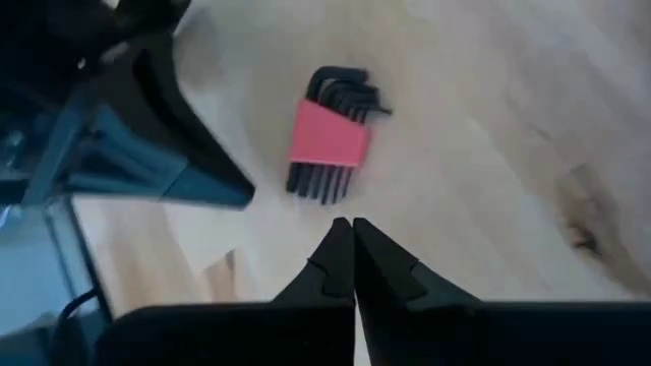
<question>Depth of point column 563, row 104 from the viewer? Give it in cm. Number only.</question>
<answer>10.8</answer>
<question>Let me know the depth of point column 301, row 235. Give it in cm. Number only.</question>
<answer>16.0</answer>
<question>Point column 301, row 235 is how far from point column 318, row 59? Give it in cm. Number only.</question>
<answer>8.3</answer>
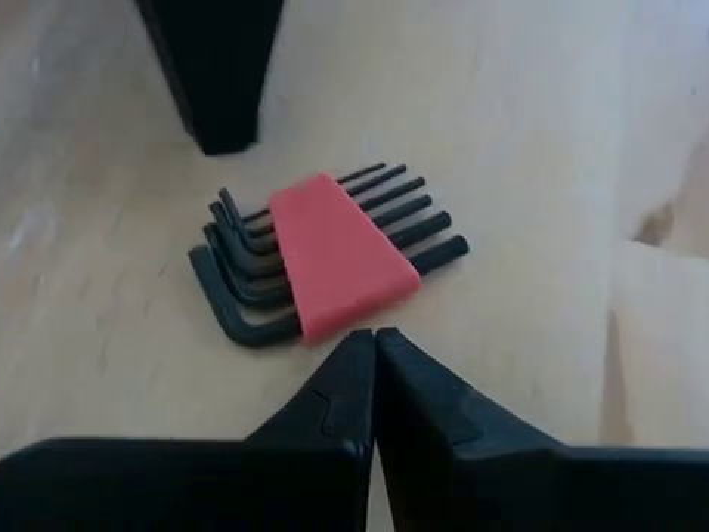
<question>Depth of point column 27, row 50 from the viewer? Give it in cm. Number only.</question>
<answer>12.8</answer>
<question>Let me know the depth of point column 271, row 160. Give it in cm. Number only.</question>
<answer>12.2</answer>
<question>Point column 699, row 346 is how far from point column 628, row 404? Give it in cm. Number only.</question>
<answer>2.4</answer>
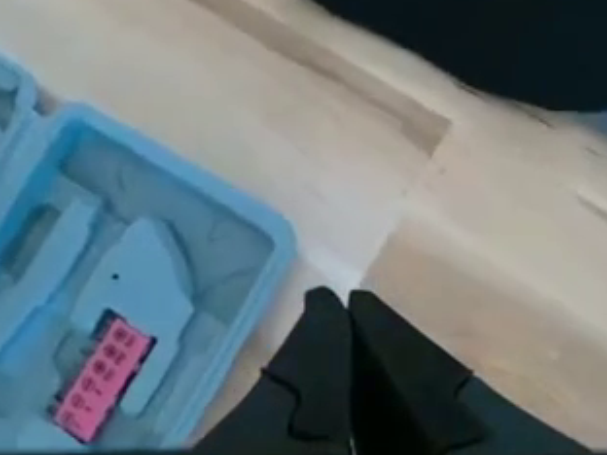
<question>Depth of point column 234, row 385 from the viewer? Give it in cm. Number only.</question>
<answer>26.6</answer>
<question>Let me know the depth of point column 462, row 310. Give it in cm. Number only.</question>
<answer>26.3</answer>
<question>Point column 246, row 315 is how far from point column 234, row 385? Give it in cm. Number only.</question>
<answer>3.3</answer>
